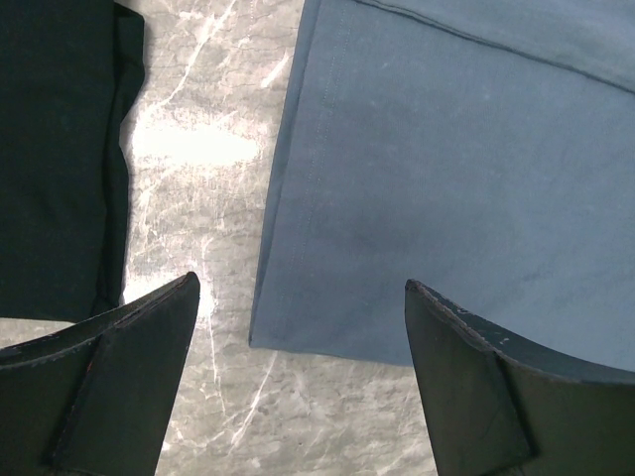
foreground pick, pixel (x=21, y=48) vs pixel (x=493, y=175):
Pixel (x=21, y=48).
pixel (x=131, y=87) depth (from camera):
8.8 inches.
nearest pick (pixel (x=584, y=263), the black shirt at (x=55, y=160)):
The black shirt at (x=55, y=160).
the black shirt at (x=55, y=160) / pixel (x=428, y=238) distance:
9.2 inches.
